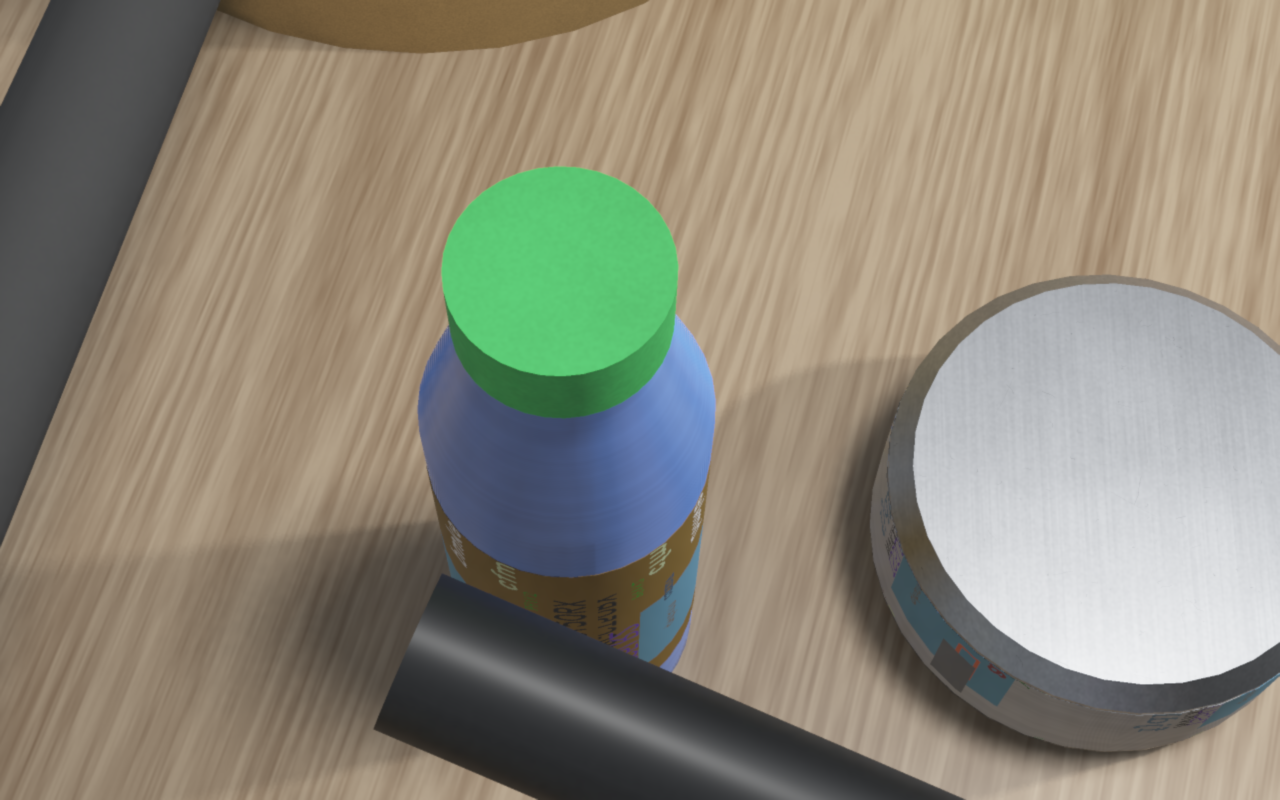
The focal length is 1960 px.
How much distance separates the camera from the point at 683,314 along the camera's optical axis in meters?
0.401

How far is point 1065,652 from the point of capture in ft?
1.104

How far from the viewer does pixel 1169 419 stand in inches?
13.97

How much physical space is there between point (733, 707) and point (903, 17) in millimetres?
224

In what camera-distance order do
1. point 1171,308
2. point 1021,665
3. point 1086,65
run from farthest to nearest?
1. point 1086,65
2. point 1171,308
3. point 1021,665

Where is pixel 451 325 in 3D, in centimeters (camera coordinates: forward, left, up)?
(25.0, 2.4, 0.9)

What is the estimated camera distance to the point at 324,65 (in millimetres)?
425

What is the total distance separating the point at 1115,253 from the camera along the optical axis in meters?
0.409

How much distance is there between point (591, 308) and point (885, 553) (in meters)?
0.134

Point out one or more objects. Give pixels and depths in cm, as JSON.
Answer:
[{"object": "can", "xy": [1089, 512], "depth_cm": 34.7}]

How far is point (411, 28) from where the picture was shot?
1.370ft

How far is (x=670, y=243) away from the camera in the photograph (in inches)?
9.84

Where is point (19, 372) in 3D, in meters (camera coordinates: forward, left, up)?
(0.244, 0.077, 0.003)

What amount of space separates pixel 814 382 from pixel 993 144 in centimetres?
6.9

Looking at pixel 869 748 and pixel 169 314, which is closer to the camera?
pixel 869 748

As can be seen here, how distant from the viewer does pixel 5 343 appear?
0.243 meters

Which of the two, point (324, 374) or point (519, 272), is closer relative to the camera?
point (519, 272)

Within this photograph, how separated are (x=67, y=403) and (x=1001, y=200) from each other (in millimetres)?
196
